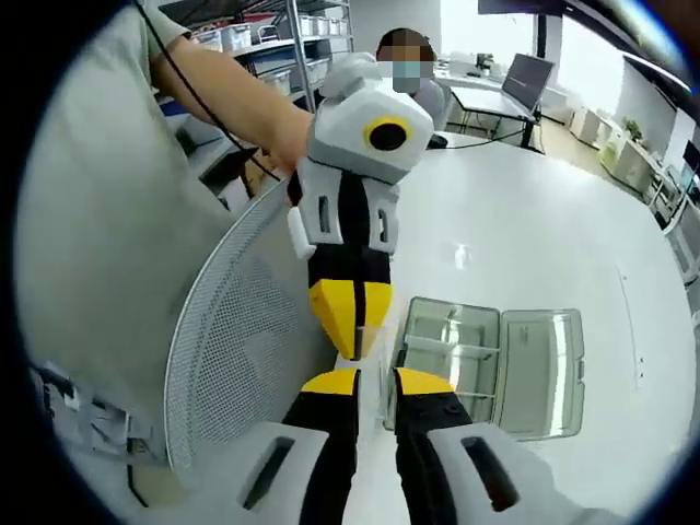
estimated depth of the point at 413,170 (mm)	514
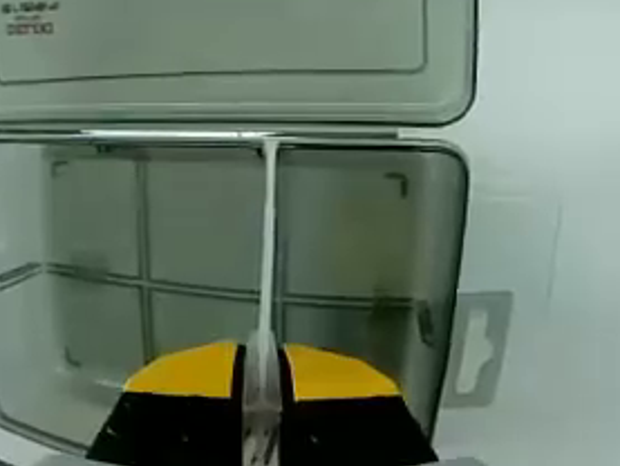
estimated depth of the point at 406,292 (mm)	168
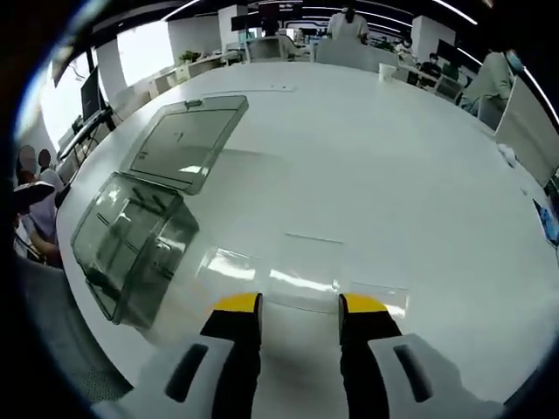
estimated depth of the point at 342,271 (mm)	133
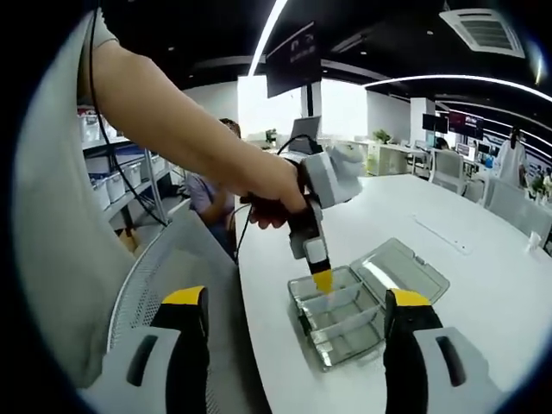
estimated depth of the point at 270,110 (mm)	3572
